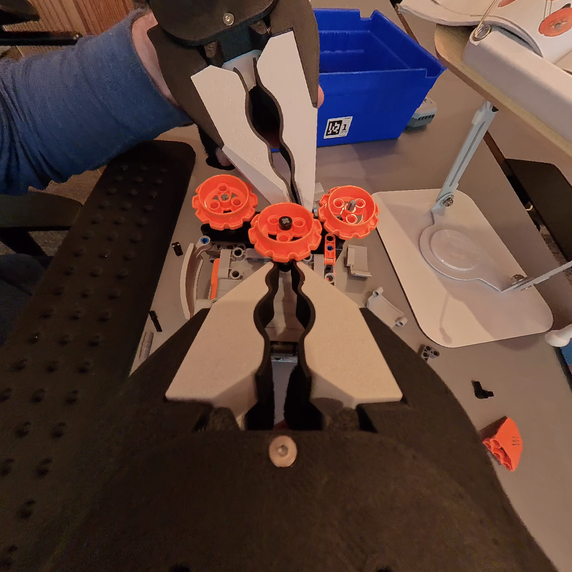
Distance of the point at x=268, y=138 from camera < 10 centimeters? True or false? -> False.
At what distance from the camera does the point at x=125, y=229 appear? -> About 25.6 centimeters.
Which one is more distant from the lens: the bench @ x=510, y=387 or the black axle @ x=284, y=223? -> The bench.
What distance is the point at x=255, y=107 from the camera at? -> About 17.0 centimeters.
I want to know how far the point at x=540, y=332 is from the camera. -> About 26.4 centimeters.
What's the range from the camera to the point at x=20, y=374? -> About 18.5 centimeters.
